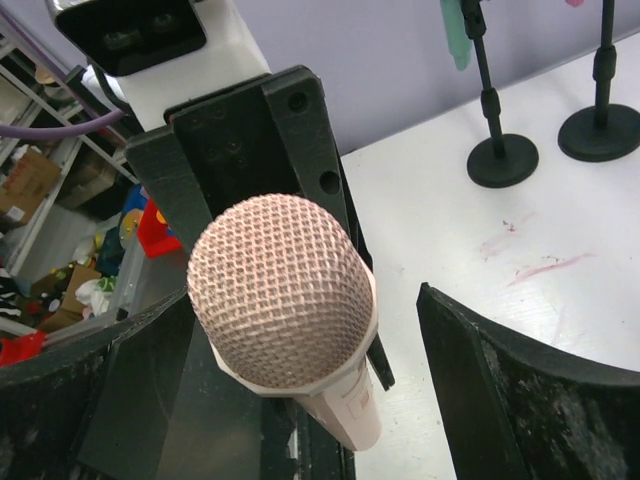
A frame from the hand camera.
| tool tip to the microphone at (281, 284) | 6.7 centimetres |
